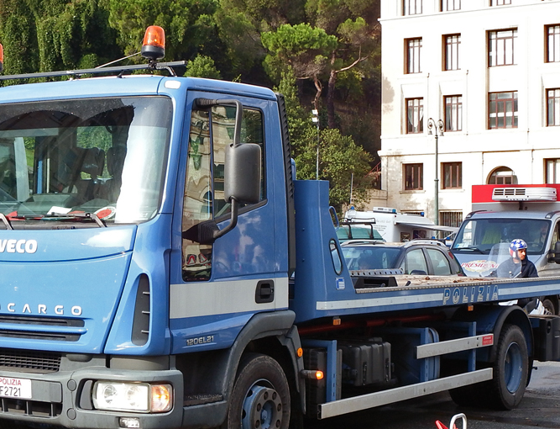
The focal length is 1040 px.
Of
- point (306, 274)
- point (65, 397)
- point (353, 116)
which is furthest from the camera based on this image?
point (353, 116)

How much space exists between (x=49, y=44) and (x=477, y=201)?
4804 centimetres

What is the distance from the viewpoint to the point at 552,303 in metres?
12.6

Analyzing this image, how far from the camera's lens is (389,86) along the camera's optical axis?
62459 mm

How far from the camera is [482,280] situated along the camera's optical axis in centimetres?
1050

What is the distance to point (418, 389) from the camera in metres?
8.91

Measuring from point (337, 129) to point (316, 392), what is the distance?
61526mm

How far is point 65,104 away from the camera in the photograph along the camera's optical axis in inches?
273

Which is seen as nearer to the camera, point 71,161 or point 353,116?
point 71,161

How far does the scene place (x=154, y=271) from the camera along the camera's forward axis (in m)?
6.29

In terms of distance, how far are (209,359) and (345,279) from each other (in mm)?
1547

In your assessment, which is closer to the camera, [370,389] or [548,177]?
[370,389]

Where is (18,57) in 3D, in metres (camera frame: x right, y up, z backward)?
(-16.75, 10.02, -65.92)

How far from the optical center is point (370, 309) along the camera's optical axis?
822 cm

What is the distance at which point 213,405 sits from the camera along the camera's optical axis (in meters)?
6.66

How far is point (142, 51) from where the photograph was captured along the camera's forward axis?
7269 millimetres

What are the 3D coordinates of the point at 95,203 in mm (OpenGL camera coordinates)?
(-1165, 71, -6531)

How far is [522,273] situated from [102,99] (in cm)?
868

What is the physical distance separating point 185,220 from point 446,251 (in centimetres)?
990

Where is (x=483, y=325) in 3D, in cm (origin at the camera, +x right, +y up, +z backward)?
(199, -109, -1035)

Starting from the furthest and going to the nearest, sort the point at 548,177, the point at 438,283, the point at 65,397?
the point at 548,177
the point at 438,283
the point at 65,397

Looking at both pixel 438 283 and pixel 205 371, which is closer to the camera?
pixel 205 371

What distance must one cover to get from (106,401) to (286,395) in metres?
1.56
